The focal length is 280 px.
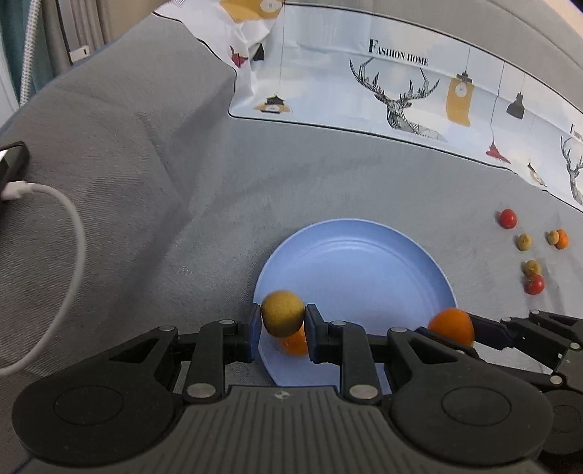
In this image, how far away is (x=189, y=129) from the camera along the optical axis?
0.25 metres

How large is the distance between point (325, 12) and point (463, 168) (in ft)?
1.24

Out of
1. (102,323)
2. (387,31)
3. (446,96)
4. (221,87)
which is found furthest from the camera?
(446,96)

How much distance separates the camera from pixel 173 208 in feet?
0.79

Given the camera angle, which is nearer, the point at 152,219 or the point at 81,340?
the point at 81,340

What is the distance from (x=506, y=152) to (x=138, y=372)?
2.338 ft

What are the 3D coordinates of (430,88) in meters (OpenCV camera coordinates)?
(0.289, -0.308, 0.458)

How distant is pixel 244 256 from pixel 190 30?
12.01 inches

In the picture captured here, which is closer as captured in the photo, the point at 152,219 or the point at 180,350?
the point at 180,350

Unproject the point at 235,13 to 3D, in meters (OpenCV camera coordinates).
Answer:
(-0.087, -0.366, 0.335)

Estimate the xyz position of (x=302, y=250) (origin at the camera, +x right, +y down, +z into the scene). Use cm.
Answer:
(1.0, 1.2, 26.2)

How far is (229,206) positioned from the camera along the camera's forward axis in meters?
0.30

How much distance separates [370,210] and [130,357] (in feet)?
0.98

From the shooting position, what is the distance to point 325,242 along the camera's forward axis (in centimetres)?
27.3

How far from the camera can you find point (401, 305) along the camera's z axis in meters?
0.25

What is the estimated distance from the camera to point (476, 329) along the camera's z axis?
0.16 m

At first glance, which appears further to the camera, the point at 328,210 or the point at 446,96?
the point at 446,96

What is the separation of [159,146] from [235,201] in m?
0.12

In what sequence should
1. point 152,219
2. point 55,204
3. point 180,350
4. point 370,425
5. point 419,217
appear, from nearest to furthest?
1. point 370,425
2. point 180,350
3. point 55,204
4. point 152,219
5. point 419,217

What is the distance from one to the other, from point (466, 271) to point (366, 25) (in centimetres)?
45.5

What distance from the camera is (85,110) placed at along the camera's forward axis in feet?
0.48

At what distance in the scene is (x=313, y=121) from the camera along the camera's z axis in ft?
1.38

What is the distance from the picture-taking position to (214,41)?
30.5cm
